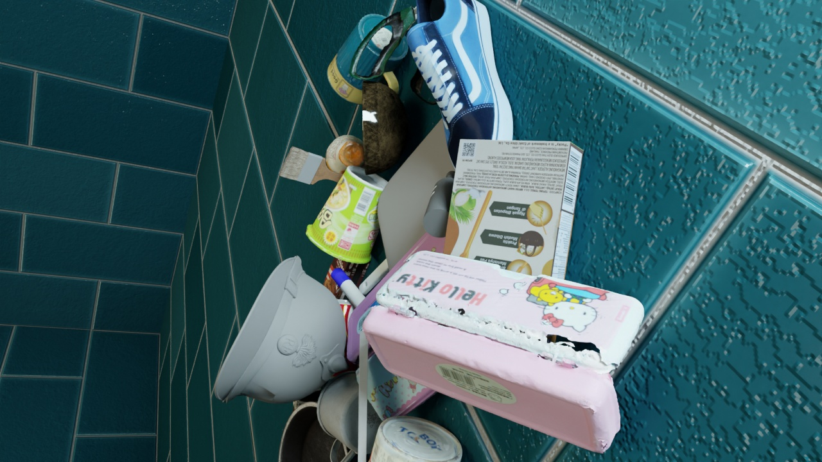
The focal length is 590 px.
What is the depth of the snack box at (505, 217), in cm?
50.1
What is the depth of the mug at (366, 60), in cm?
84.6
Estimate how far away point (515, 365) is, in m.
0.412
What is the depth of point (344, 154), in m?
0.830
